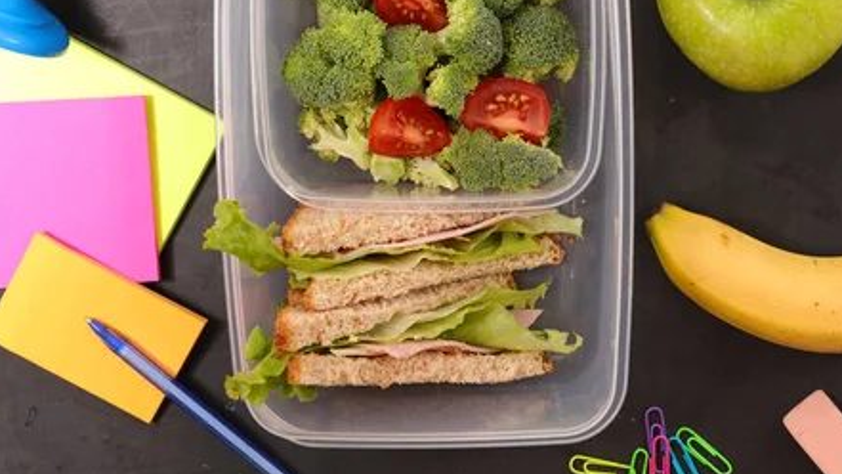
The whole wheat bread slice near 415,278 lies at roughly 60.9 cm from the camera.
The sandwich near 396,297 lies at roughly 61.4 cm from the camera.
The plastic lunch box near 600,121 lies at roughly 60.4 cm from the camera.
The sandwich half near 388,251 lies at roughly 60.2 cm from the camera.
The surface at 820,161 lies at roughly 64.1 cm from the camera.
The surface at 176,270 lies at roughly 63.8 cm from the camera.
